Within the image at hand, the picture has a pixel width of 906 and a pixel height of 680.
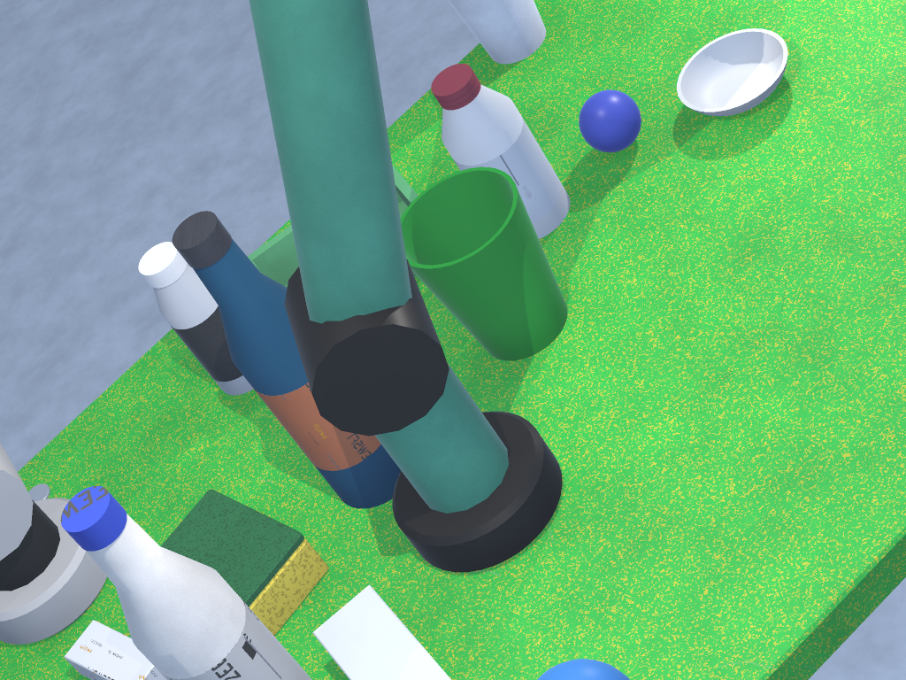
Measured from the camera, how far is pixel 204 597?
120.4 centimetres

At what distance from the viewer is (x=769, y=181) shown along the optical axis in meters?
1.45

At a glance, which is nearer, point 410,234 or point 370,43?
point 370,43

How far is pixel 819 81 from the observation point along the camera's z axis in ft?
4.90

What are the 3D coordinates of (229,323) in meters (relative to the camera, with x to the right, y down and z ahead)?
(-0.132, -0.010, 1.322)

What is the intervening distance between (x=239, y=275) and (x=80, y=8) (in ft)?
8.47

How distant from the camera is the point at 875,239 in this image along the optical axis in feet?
4.50

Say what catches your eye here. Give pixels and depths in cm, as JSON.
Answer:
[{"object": "bowl", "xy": [733, 73], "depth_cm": 153.4}]

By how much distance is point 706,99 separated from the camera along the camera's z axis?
1.53 meters

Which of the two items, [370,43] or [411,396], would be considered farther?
[411,396]

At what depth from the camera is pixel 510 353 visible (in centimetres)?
144.0

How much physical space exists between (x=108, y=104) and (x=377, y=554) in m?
2.25

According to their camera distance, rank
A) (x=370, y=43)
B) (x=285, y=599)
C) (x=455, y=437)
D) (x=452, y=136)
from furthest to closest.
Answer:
(x=452, y=136) > (x=285, y=599) > (x=455, y=437) > (x=370, y=43)

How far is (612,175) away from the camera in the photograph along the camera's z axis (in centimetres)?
152.6

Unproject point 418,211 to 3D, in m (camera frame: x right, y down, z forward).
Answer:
(-0.022, -0.083, 1.429)

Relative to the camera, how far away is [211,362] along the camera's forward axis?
153.1 cm

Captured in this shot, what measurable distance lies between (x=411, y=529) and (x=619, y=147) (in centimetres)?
33.9

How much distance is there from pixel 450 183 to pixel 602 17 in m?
0.29
